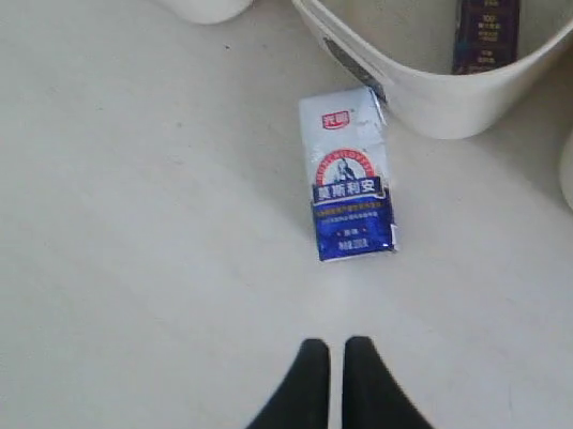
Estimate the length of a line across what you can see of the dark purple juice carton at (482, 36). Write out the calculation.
Real span ≈ 3.6 cm
Edge pixels: (456, 35), (518, 38)
Span in pixels = √((518 − 456)² + (38 − 35)²) = 62 px
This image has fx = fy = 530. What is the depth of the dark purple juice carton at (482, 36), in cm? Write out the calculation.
Depth = focal length × real span / span in pixels = 530 × 3.6 / 62 = 30.8 cm
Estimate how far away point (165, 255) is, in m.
0.39
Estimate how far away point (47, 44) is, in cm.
41.8
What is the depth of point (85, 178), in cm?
40.3
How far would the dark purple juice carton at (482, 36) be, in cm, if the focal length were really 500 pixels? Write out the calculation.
Depth = focal length × real span / span in pixels = 500 × 3.6 / 62 = 29.0 cm
